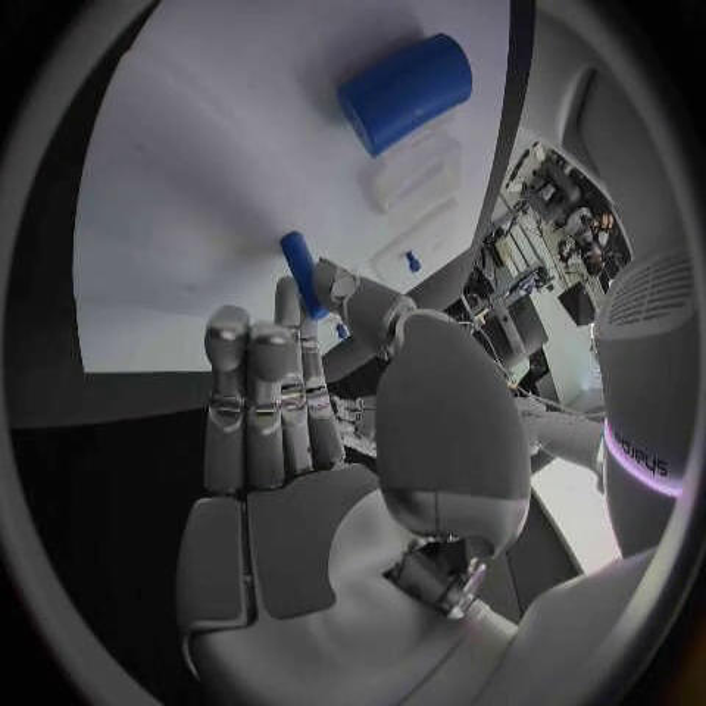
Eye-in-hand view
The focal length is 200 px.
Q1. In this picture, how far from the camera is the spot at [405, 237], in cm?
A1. Roughly 19.3 centimeters.

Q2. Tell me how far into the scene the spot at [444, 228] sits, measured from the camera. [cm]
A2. The spot at [444, 228] sits about 21.0 centimeters away.

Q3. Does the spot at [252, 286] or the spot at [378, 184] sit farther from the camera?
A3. I'd go with the spot at [252, 286].

